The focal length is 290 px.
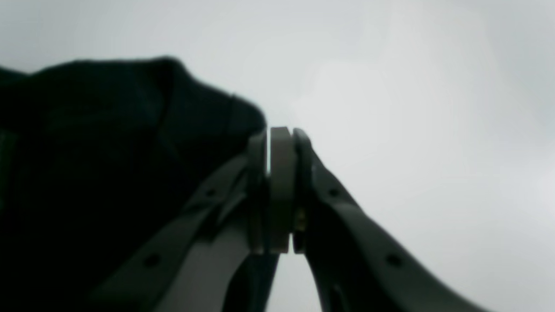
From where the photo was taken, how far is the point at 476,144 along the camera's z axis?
0.450ft

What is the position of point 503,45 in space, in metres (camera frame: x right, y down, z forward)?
(0.110, -0.053, 0.142)

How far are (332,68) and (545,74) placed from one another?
10.1cm

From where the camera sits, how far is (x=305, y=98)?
0.144m

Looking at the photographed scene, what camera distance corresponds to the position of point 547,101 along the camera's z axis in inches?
5.44

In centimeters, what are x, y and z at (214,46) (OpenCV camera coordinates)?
(-3.2, -5.5, 14.9)

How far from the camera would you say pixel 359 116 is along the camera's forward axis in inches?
5.57

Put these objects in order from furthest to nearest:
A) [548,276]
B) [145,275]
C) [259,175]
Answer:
[548,276], [259,175], [145,275]

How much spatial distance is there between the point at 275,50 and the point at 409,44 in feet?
0.215

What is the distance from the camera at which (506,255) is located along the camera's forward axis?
13.1 centimetres

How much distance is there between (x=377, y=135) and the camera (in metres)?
0.140

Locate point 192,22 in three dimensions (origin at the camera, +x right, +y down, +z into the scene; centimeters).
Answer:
(-4.3, -6.8, 15.1)

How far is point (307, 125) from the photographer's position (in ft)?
0.466

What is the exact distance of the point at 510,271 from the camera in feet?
0.426

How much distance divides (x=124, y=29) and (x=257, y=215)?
0.410 ft

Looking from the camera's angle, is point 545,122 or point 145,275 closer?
point 145,275

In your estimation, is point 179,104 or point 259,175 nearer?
point 259,175

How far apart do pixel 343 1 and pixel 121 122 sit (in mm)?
125

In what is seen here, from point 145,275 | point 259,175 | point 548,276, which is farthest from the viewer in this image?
point 548,276

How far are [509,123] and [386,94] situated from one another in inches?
2.32

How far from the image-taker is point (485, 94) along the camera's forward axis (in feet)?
0.459

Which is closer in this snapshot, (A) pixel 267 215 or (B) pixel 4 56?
(A) pixel 267 215

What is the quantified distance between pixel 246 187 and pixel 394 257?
0.047 m
